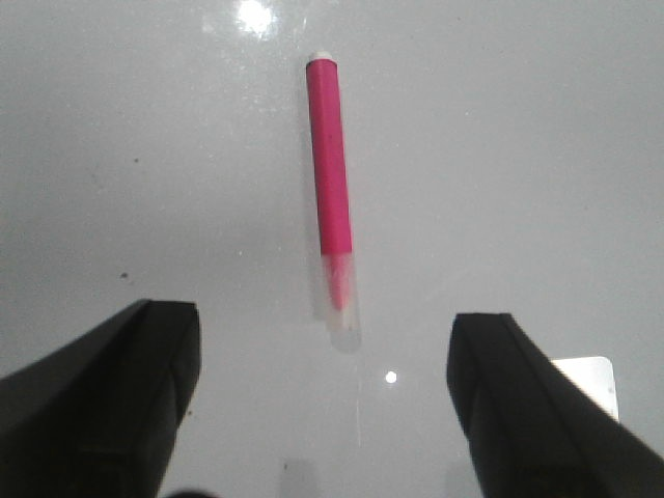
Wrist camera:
Estimate the distance that separates the point at x=305, y=153 and the bright pink highlighter marker located at x=331, y=172. In inches, please. No need to be exact. Format: JSON
=> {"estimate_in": 1}
Say the depth of the bright pink highlighter marker located at x=331, y=172. In inches, please. No need to be exact. Format: JSON
=> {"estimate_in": 10}
Report the depth value at the point at x=19, y=395. In inches, please. No need to be exact. Format: JSON
=> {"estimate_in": 3}
Let me know the depth of the point at x=330, y=92. In inches, please. No need to be exact. Format: JSON
=> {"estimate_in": 10}
